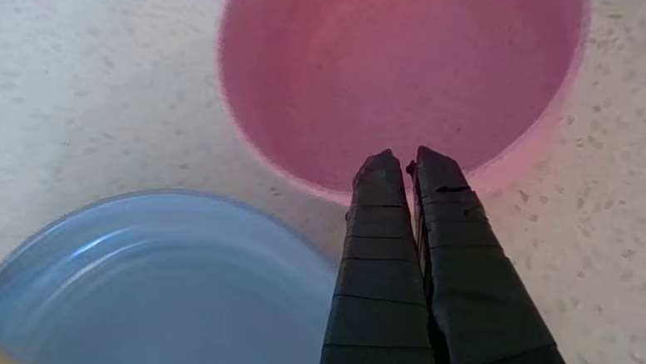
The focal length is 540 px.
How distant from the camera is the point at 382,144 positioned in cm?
20.8

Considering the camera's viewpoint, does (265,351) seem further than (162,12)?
No

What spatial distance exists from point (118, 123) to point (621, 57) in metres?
0.217

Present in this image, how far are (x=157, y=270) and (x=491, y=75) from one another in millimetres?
152

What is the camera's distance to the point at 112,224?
0.739ft

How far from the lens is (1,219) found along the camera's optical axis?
26.8 centimetres

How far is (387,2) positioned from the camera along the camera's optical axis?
0.737 ft

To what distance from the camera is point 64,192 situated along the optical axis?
0.851 feet

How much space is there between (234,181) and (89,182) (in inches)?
2.90

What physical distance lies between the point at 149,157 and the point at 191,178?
0.024 meters

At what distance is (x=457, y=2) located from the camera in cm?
21.5

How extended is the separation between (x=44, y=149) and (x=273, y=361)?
0.161 m

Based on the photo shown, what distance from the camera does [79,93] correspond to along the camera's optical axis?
0.275 m

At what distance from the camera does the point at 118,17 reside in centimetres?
28.3

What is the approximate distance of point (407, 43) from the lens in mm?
217

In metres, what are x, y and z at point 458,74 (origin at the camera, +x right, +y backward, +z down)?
(0.053, -0.206, -0.041)

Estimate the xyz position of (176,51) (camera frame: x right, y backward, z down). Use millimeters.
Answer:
(-69, -264, -62)

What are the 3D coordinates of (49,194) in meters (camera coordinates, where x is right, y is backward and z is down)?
(-0.128, -0.262, 0.006)

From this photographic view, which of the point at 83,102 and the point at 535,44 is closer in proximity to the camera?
the point at 535,44
